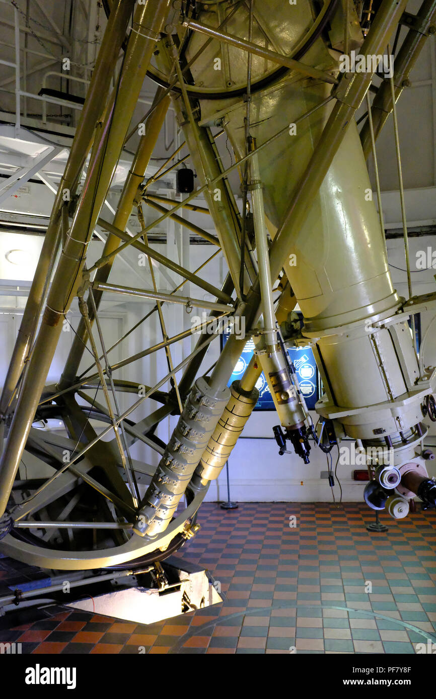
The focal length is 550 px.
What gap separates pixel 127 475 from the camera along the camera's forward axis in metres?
4.41

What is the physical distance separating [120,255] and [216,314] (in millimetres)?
4249

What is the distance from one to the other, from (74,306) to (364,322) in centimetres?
584

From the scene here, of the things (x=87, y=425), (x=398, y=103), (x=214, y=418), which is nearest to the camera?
(x=214, y=418)

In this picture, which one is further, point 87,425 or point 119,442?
point 87,425

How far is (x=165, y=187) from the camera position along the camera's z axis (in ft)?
27.2

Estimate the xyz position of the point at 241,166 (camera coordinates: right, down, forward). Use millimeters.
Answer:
(162, -1265, 3830)

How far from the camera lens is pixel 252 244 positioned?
4242mm

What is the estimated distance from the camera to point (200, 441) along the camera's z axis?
13.2ft

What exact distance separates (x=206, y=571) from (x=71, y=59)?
26.3 feet

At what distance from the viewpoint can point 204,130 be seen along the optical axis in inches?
158

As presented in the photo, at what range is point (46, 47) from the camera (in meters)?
8.88

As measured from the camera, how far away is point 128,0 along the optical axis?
10.6 feet

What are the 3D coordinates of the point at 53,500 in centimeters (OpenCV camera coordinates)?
(-149, 137, 501)

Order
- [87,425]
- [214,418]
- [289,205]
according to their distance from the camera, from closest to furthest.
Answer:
[289,205], [214,418], [87,425]

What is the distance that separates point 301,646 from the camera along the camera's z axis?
4230mm

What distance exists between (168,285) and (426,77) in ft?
17.0

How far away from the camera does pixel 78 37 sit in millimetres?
8727

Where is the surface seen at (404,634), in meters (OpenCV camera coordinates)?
(1.49, 2.28, 4.42)

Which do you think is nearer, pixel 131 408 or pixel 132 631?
pixel 131 408

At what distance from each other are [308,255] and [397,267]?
5.98 metres

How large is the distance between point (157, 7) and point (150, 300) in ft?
19.0

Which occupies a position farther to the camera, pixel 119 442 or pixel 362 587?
pixel 362 587
